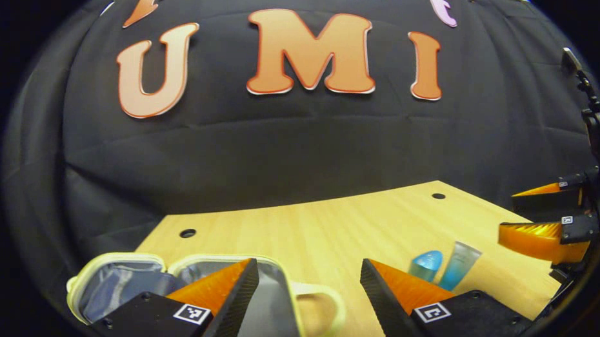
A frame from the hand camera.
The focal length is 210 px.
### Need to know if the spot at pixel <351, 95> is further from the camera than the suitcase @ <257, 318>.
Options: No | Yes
Yes

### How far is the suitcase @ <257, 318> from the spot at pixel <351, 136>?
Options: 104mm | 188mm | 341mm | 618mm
618mm

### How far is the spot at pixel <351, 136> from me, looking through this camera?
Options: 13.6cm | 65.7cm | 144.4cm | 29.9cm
65.7cm

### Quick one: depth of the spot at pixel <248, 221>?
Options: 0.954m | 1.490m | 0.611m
0.611m

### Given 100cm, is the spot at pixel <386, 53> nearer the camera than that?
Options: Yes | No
Yes

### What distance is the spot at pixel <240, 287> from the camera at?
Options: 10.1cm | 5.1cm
10.1cm

